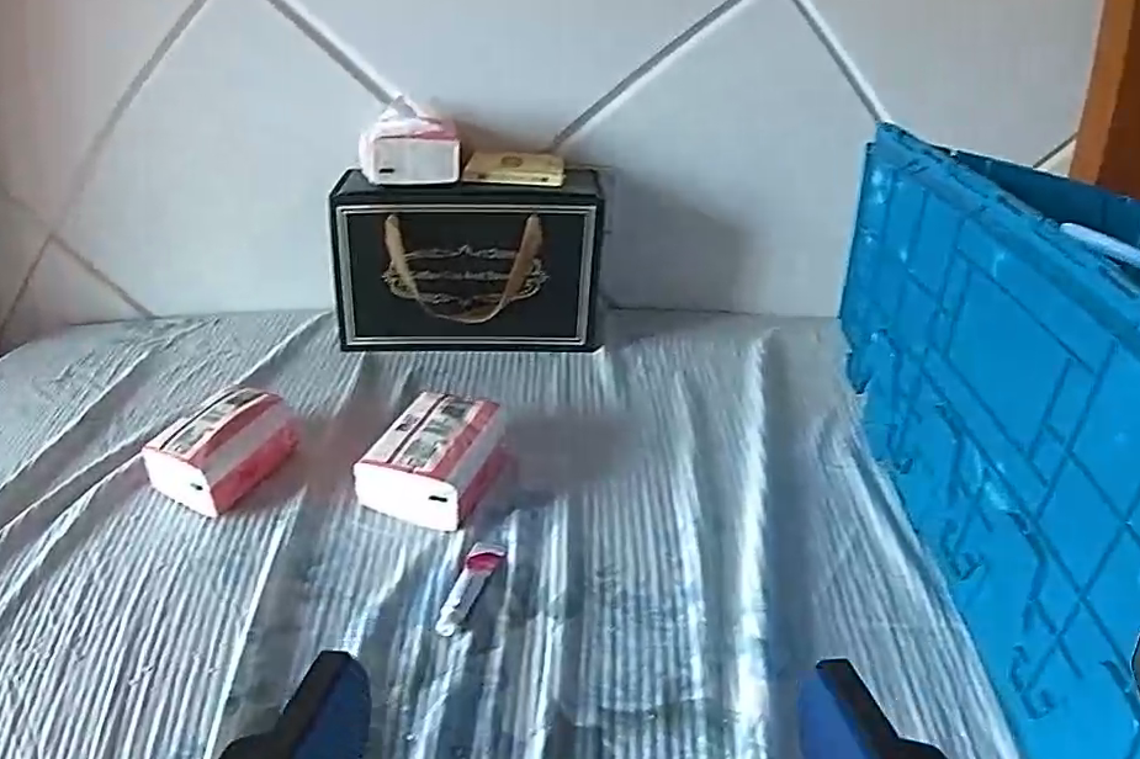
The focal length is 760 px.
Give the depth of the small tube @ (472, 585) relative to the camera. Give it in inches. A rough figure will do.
21

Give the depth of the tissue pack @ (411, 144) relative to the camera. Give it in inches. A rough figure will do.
27

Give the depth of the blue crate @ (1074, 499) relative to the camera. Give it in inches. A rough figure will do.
13

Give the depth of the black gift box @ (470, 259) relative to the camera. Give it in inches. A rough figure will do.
29

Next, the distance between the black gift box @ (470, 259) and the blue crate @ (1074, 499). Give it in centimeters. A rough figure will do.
60

